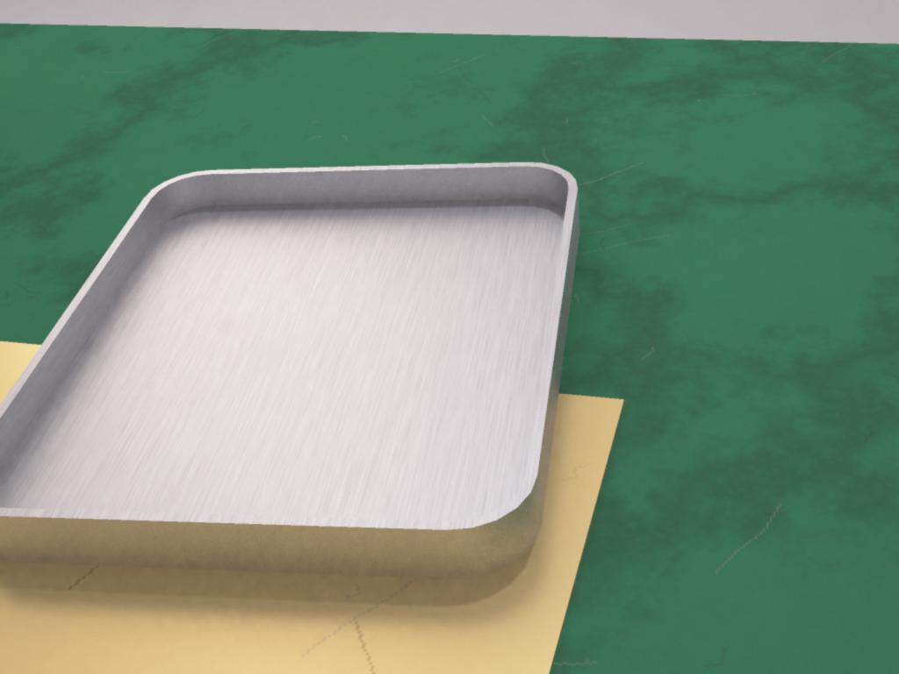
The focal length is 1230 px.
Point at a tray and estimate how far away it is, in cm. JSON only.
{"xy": [304, 376], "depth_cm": 30.0}
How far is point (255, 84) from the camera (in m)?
0.459
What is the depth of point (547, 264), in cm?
32.9
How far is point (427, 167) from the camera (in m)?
0.359
